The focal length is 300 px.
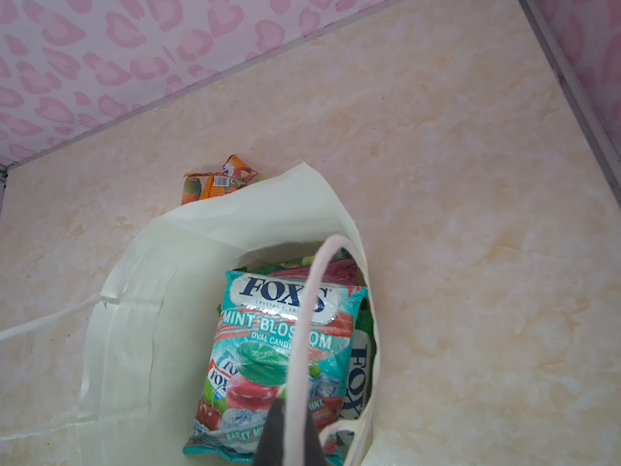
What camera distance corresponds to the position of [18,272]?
1.920ft

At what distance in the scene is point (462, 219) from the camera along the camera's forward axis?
40.4 centimetres

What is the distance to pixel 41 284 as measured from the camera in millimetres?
559

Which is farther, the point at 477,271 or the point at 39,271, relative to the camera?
the point at 39,271

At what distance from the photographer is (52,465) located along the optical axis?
0.441 m

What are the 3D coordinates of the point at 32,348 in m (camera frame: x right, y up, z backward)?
(-0.539, -0.209, -0.519)

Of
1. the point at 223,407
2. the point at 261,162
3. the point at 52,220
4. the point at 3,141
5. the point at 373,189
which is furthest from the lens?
the point at 3,141

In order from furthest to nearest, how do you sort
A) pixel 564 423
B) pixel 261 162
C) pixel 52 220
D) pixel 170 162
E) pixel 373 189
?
pixel 52 220
pixel 170 162
pixel 261 162
pixel 373 189
pixel 564 423

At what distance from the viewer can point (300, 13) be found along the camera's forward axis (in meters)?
0.552

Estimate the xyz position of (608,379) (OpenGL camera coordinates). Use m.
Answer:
(0.304, -0.142, -0.325)

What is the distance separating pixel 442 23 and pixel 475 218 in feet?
0.998

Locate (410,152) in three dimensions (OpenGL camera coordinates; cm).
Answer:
(14.2, 10.7, -44.8)

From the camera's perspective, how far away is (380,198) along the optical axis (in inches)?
17.29

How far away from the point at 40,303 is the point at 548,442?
0.824m

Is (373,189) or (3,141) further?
(3,141)

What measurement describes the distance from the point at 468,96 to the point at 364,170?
0.172m

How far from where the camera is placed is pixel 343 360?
0.762ft

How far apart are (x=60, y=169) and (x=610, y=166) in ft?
3.197

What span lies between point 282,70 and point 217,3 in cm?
14.4

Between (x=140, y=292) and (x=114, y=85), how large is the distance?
0.571 meters

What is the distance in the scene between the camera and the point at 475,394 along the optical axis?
34.5 cm

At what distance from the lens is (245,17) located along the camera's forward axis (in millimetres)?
536

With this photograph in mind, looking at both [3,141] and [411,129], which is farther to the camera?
[3,141]
